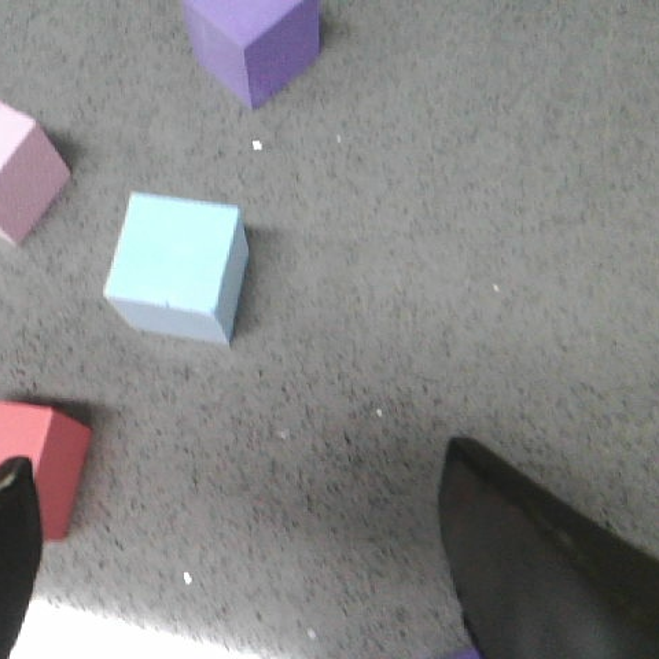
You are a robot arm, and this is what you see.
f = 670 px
How should the jaws travel relative to themselves to get to the purple cube at (254, 44) in cm?
Answer:
0.7 centimeters right, 7.9 centimeters up and 32.0 centimeters forward.
